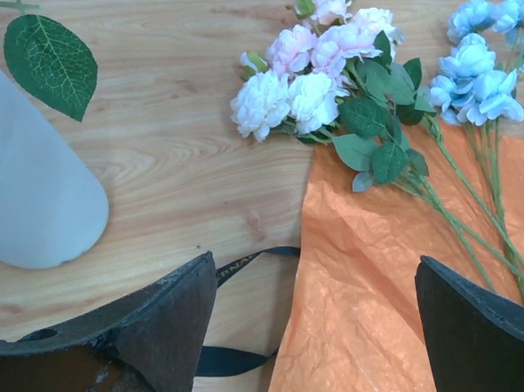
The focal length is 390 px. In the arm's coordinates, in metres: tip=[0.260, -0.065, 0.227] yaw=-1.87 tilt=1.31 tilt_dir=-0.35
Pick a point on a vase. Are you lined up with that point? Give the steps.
Vase: pixel (20, 194)
Where the gripper would land if lowered straight down: (272, 330)
Error right in the picture ≈ -0.170 m
Error up in the picture ≈ 0.062 m
Picture right, in the arm's axes = (cos(yaw), sin(yaw)) = (cos(-1.87), sin(-1.87)) = (-0.295, -0.956)
Picture up, in the arm's axes = (-sin(yaw), cos(yaw)) = (0.956, -0.295)
Move = error right × picture right + error up × picture up = -0.170 × (-0.295, -0.956) + 0.062 × (0.956, -0.295) = (0.109, 0.144) m
New position = tip + move = (0.260, -0.065) + (0.109, 0.144) = (0.369, 0.079) m
Distance to move = √(0.109² + 0.144²) = 0.181 m
Lined up (within 0.02 m)? 0.181 ≥ 0.02, so no
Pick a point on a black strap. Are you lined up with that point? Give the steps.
Black strap: pixel (222, 363)
Where the gripper would land if lowered straight down: (272, 330)
Error right in the picture ≈ -0.041 m
Error up in the picture ≈ -0.028 m
Picture right, in the arm's axes = (cos(yaw), sin(yaw)) = (cos(-1.87), sin(-1.87)) = (-0.295, -0.956)
Picture up, in the arm's axes = (-sin(yaw), cos(yaw)) = (0.956, -0.295)
Move = error right × picture right + error up × picture up = -0.041 × (-0.295, -0.956) + (-0.028) × (0.956, -0.295) = (-0.015, 0.047) m
New position = tip + move = (0.260, -0.065) + (-0.015, 0.047) = (0.245, -0.018) m
Distance to move = √((-0.015)² + 0.047²) = 0.049 m
Lined up (within 0.02 m)? 0.049 ≥ 0.02, so no
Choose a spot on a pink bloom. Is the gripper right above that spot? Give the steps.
Pink bloom: pixel (288, 53)
Where the gripper would land if lowered straight down: (272, 330)
Error right in the picture ≈ -0.005 m (measured parallel to the ground, though from here the point appears right of the landing spot)
Error up in the picture ≈ 0.276 m
Picture right, in the arm's axes = (cos(yaw), sin(yaw)) = (cos(-1.87), sin(-1.87)) = (-0.295, -0.956)
Picture up, in the arm's axes = (-sin(yaw), cos(yaw)) = (0.956, -0.295)
Move = error right × picture right + error up × picture up = -0.005 × (-0.295, -0.956) + 0.276 × (0.956, -0.295) = (0.265, -0.077) m
New position = tip + move = (0.260, -0.065) + (0.265, -0.077) = (0.525, -0.142) m
Distance to move = √(0.265² + (-0.077)²) = 0.276 m
Lined up (within 0.02 m)? 0.276 ≥ 0.02, so no
